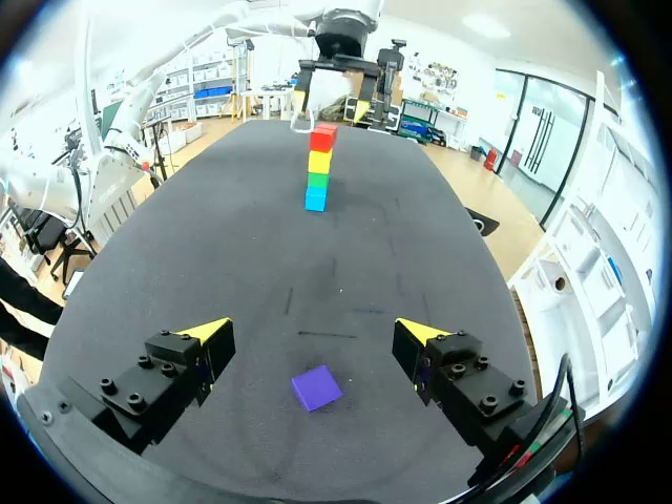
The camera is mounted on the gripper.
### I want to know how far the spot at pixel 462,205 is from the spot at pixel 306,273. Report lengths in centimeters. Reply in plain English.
Straight-line distance, the spot at pixel 462,205 to the spot at pixel 306,273: 40.9 cm.

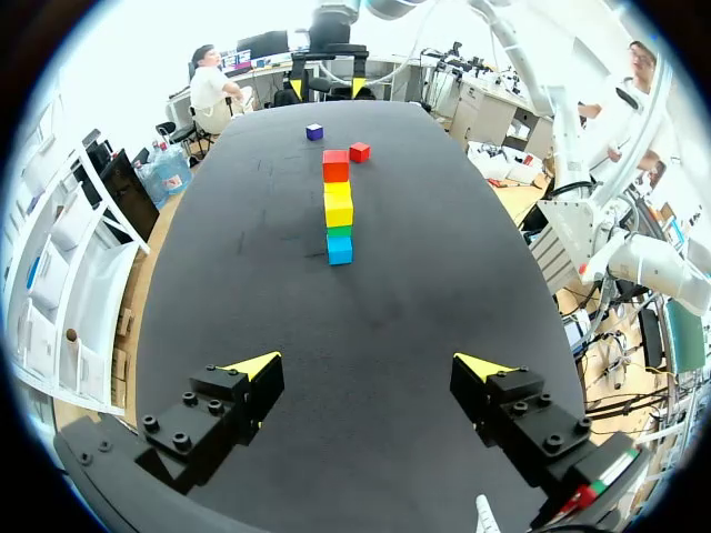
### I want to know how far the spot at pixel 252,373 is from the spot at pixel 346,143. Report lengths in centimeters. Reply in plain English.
Straight-line distance, the spot at pixel 252,373 to the spot at pixel 346,143: 53.8 cm.

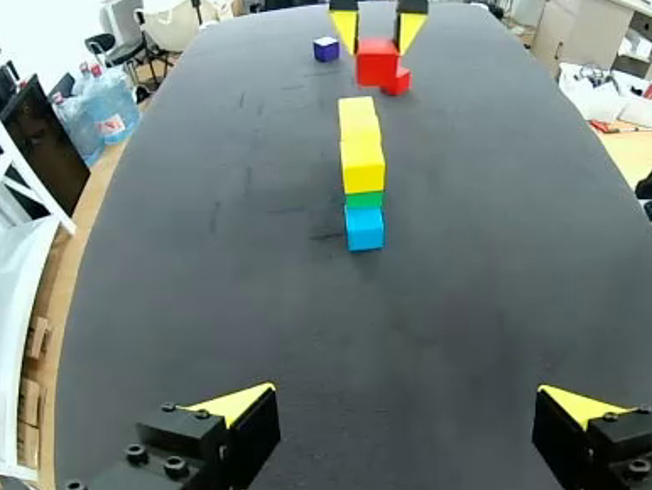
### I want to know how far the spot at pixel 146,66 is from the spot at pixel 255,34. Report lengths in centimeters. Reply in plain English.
Straight-line distance, the spot at pixel 146,66 to the spot at pixel 255,34: 203.7 cm.

